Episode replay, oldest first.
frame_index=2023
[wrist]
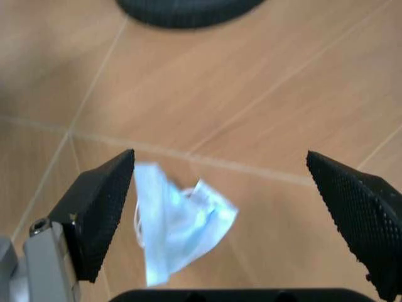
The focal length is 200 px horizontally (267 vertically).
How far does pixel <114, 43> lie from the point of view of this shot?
about 421 millimeters
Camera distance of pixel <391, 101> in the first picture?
about 305 millimeters
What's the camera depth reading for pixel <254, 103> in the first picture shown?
about 325 millimeters
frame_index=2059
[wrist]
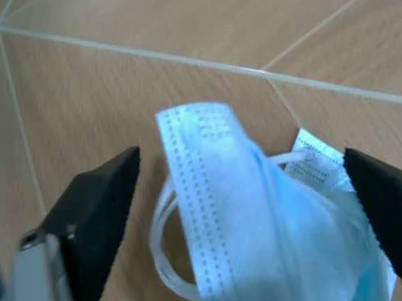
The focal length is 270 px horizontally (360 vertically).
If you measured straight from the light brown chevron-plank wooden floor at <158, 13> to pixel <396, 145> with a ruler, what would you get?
about 176 millimeters
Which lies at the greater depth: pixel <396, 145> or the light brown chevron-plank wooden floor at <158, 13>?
the light brown chevron-plank wooden floor at <158, 13>
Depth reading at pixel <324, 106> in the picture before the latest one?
about 312 millimeters
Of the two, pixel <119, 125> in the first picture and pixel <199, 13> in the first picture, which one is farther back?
pixel <199, 13> in the first picture
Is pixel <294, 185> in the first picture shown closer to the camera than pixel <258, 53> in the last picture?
nope
